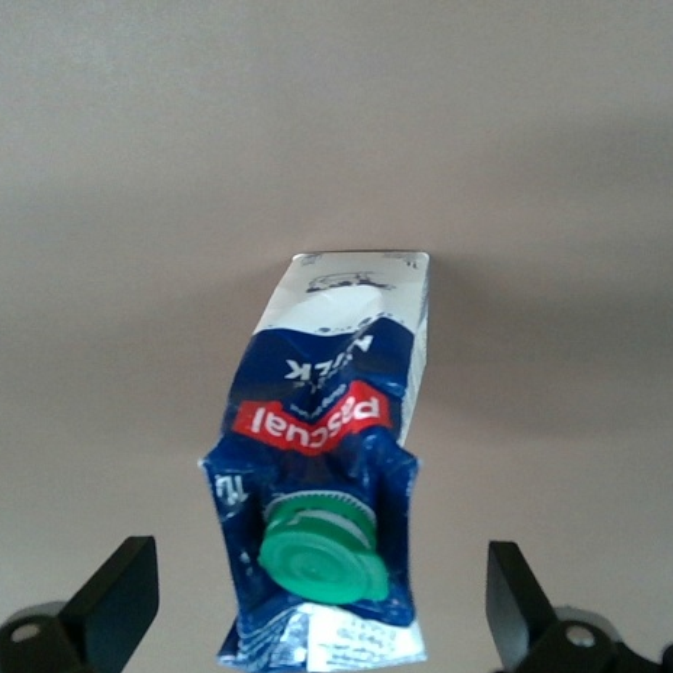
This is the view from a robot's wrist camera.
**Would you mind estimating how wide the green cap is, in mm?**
30

